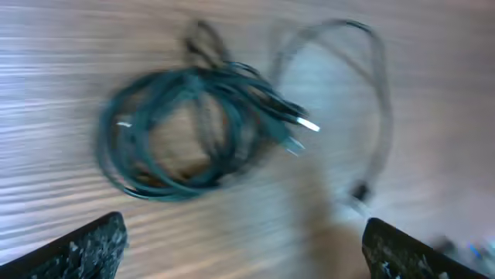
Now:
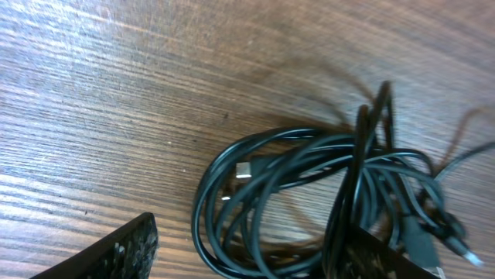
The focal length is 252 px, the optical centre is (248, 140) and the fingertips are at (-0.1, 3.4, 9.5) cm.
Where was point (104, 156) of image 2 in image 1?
[11, 145]
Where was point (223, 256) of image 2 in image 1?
[140, 186]
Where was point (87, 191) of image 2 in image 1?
[10, 177]
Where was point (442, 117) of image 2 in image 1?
[257, 37]
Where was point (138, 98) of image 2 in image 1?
[15, 91]
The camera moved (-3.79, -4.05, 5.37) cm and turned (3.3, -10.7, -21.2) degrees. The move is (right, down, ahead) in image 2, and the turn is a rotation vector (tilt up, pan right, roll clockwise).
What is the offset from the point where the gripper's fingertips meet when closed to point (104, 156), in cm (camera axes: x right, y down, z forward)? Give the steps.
Same point in image 1: (11, 145)
Lens distortion: small
With the camera's turn undone = (11, 145) rotated by (-3.3, 10.7, 21.2) degrees = (97, 91)
Disparity in y = 91 - 156 = -65 px
Pixels from centre = 91 - 140 = -49 px
Depth = (focal length · move down - pixels from centre · move ahead) / disparity = (252 · (-4.05) - (-49) · 5.37) / (-65) = (-1020.6 - (-263.13)) / (-65) = -757.47 / (-65) = 11.7 cm
Right of the camera = (x - centre x) · depth / focal length = (104 - 248) · 11.7 / 252 = -6.7 cm
Down from the camera = (y - centre y) · depth / focal length = (156 - 140) · 11.7 / 252 = 0.7 cm
From the fingertips = (right, down, depth) - fingertips = (-6.7, 0.7, 11.7) - (-0.1, 3.4, 9.5) = (-6.6, -2.7, 2.2) cm
Would the fingertips close on that exact spot? no
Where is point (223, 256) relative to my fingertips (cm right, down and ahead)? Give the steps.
Same point in image 1: (140, 186)
Lens distortion: small
With the camera's turn undone = (140, 186) rotated by (-3.3, 10.7, 21.2) degrees = (179, 166)
Disparity in y = 166 - 256 = -90 px
Pixels from centre = 166 - 140 = 26 px
Depth = (focal length · move down - pixels from centre · move ahead) / disparity = (252 · (-4.05) - 26 · 5.37) / (-90) = (-1020.6 - 139.62) / (-90) = -1160.22 / (-90) = 12.9 cm
Right of the camera = (x - centre x) · depth / focal length = (223 - 248) · 12.9 / 252 = -1.3 cm
Down from the camera = (y - centre y) · depth / focal length = (256 - 140) · 12.9 / 252 = 5.9 cm
From the fingertips = (right, down, depth) - fingertips = (-1.3, 5.9, 12.9) - (-0.1, 3.4, 9.5) = (-1.2, 2.5, 3.4) cm
Would the fingertips close on that exact spot? no
